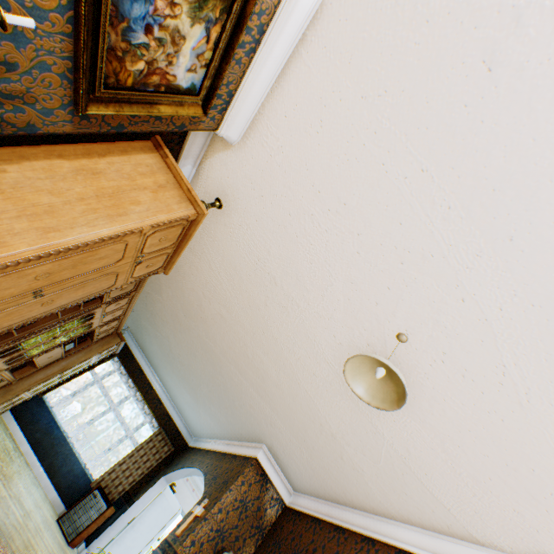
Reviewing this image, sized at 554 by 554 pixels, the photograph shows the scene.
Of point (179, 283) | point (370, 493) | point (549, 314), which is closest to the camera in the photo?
point (549, 314)

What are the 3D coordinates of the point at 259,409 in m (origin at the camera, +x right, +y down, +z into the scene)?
(-0.32, 2.35, 4.93)

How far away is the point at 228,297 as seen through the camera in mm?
4188

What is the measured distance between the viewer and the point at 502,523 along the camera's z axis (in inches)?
102

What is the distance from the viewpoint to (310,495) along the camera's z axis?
4.92m

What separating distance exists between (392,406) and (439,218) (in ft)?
4.69

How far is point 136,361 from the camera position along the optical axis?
845 cm

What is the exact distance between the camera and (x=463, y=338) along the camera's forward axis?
86.5 inches

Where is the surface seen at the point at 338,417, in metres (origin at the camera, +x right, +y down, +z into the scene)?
(0.80, 1.82, 3.58)

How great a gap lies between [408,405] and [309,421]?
1.73 metres

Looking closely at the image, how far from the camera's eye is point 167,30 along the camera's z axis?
5.39ft

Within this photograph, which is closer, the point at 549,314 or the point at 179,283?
the point at 549,314

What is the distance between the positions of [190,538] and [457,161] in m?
5.98

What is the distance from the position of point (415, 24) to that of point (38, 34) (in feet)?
6.74

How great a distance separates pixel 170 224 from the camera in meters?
2.59

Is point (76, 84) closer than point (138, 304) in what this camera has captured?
Yes

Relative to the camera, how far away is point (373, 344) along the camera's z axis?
2785 mm

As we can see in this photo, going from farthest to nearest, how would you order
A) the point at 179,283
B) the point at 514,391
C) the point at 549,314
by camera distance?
the point at 179,283 > the point at 514,391 > the point at 549,314

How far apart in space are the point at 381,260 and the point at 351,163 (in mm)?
854

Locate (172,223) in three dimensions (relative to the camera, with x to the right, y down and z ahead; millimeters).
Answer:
(-982, -501, 2607)

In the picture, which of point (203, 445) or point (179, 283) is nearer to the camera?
point (179, 283)

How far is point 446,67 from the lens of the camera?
166 centimetres

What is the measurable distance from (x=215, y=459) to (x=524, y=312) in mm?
6705
